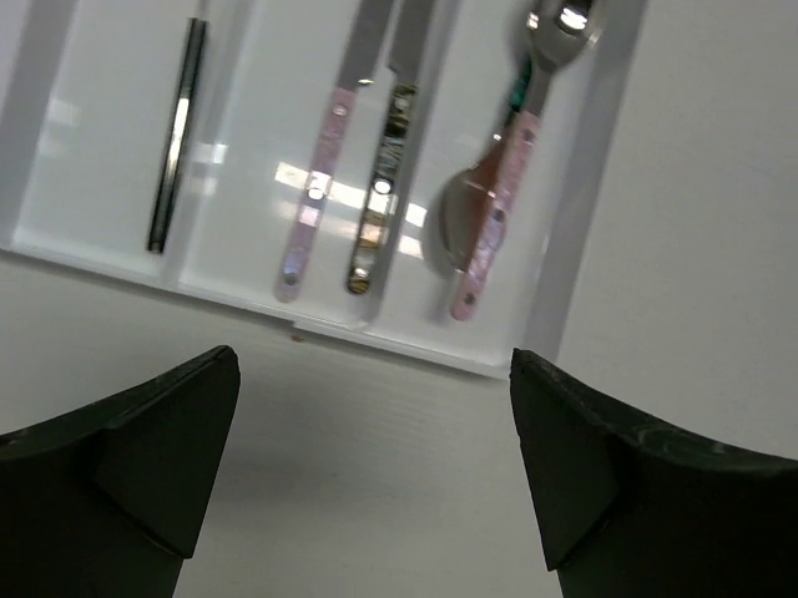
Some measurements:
Is the gripper going to be short of the dark thin utensil at (176, 138) even after moving 20 cm in the direction it points? Yes or no? -> No.
Along the line the hand is pointing, how far ahead of the fingertips does the pink-handled knife at (313, 206) lie? Answer in a sentence. -> It's 12 cm.
Does the ray from the fingers go within 2.3 cm of the pink-handled knife at (313, 206)? Yes or no? -> No.
How far do I shift left or right to line up with the dark thin utensil at (176, 138)? Tell me briefly. -> Something like 10 cm to the left.
Camera view: the pink-handled spoon at (493, 218) left or right of the gripper? Answer in a sentence. -> It's right for the pink-handled spoon at (493, 218).
is it lined up with the dark patterned knife at (377, 201) within 2.1 cm or not
Yes or no? -> No.
How far past the fingertips, in the pointing direction, is the pink-handled spoon at (493, 218)? Tell me briefly. -> Around 11 cm to go.
